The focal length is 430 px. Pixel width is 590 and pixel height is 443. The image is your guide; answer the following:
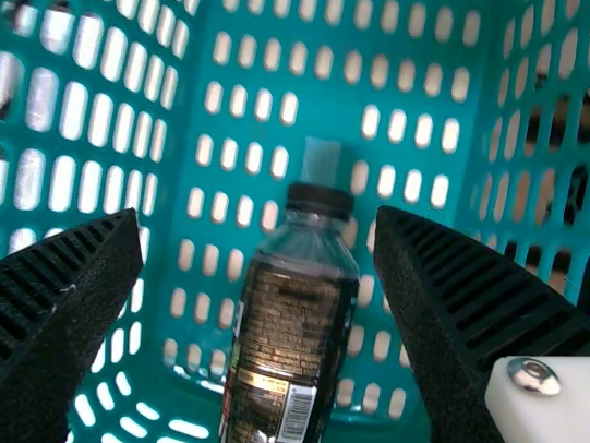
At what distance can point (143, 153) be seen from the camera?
26.5 cm

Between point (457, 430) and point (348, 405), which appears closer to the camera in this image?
point (457, 430)

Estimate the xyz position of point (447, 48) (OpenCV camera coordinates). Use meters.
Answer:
(0.100, -0.114, 0.280)

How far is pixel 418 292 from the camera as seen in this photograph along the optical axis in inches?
3.87

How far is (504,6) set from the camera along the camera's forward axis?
264 millimetres

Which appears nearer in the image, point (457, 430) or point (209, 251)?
point (457, 430)

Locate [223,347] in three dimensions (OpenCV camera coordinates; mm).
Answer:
(-52, 91, 306)

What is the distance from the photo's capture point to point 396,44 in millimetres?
282

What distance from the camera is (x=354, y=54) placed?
0.934 ft

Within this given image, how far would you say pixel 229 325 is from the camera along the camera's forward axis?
30.5 cm

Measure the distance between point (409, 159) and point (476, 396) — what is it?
0.750 ft

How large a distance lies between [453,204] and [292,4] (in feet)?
0.56

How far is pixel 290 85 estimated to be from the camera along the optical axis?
291 millimetres

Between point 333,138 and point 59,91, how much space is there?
166 mm

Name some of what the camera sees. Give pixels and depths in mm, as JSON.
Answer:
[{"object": "coffee bottle", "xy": [291, 348], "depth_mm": 229}]

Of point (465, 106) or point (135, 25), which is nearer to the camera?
point (135, 25)

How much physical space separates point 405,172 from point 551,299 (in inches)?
8.06

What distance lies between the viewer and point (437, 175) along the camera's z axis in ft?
0.93
